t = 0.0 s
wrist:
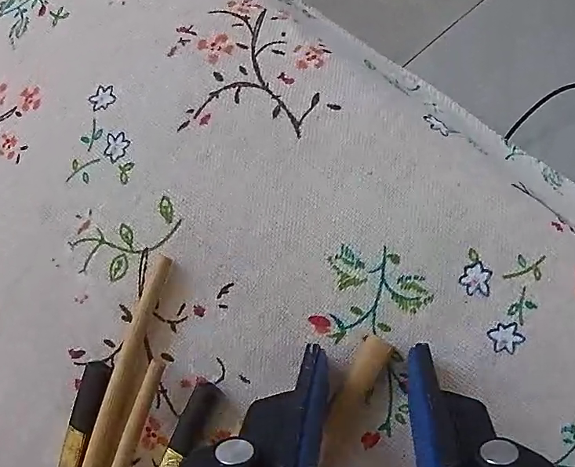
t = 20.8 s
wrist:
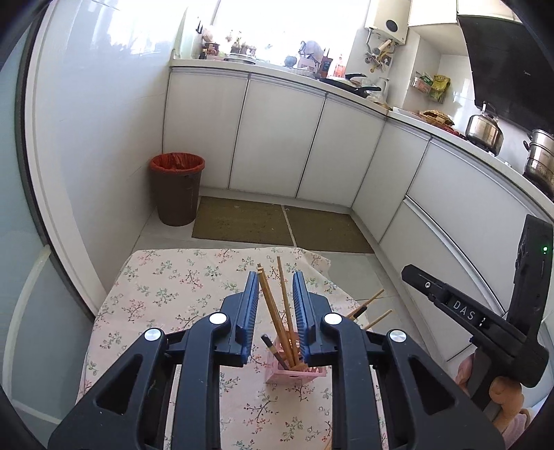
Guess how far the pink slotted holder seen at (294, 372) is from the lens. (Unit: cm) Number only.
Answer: 24.6
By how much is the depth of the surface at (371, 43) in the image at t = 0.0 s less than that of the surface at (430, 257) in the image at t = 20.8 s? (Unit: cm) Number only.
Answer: 31.1
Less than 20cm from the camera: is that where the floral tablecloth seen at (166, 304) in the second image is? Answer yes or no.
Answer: no
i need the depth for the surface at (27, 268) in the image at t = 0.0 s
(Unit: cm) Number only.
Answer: 14.0
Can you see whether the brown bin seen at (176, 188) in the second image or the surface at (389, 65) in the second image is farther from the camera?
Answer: surface at (389, 65) in the second image
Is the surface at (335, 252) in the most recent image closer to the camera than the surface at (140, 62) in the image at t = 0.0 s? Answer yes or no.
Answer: no
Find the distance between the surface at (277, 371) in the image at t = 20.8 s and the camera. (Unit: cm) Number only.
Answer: 24.4
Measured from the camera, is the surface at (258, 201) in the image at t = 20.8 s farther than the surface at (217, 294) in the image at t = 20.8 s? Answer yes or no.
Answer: yes
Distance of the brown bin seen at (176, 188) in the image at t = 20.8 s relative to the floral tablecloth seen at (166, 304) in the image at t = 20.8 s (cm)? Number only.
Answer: 60.6
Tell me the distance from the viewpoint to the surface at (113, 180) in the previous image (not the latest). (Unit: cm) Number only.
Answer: 14.0
